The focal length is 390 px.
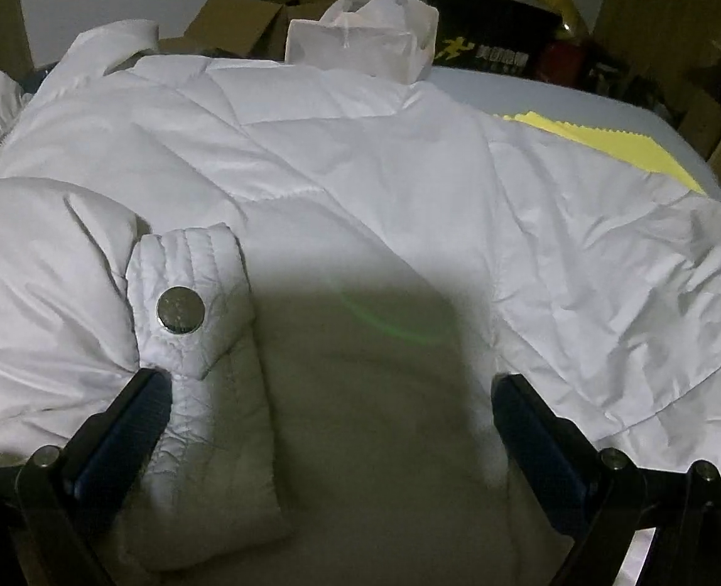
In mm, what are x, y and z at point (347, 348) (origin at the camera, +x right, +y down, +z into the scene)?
(-4, 17, 117)

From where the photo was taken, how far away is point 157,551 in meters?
0.07

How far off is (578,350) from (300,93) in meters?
0.18

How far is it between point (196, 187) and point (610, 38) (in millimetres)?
2213

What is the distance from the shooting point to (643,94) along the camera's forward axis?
1.13 metres

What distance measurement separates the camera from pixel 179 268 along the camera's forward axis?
0.12 meters

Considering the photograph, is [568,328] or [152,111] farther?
[152,111]

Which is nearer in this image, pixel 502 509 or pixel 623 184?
pixel 502 509

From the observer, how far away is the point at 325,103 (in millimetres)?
184

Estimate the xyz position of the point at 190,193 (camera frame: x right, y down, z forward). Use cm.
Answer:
(-6.7, -3.8, 13.8)

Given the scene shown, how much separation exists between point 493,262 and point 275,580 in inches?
4.94

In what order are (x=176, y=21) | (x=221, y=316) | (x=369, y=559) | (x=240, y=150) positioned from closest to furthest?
(x=369, y=559) < (x=221, y=316) < (x=240, y=150) < (x=176, y=21)

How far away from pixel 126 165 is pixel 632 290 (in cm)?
23.5

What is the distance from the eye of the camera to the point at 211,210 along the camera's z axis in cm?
13.4

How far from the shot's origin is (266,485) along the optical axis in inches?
3.53

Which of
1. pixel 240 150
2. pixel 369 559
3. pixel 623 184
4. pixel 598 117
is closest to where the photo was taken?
pixel 369 559

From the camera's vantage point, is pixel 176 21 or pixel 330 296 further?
pixel 176 21

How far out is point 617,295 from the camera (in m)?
0.14

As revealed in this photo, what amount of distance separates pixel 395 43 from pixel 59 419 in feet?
0.83

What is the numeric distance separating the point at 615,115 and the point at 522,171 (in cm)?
34.8

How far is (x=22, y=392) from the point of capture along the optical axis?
0.285 ft

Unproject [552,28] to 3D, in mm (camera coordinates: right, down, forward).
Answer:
(737, -949, 1046)

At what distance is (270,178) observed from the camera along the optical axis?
0.15m
